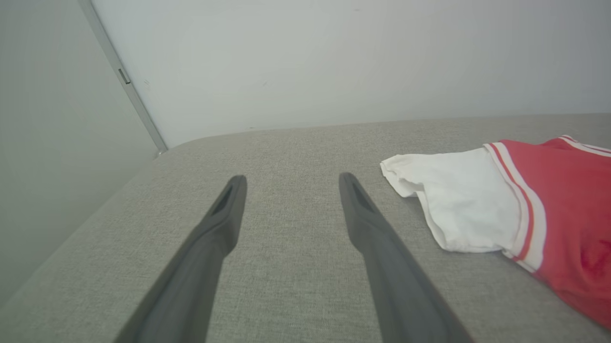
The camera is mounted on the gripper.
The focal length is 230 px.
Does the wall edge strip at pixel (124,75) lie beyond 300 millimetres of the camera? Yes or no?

yes

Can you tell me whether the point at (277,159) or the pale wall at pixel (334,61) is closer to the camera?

point at (277,159)

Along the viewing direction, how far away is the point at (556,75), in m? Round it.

0.45

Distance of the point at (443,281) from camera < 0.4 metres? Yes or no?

yes

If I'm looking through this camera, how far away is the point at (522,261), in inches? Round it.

6

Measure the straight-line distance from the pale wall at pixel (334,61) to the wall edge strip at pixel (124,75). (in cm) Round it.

51

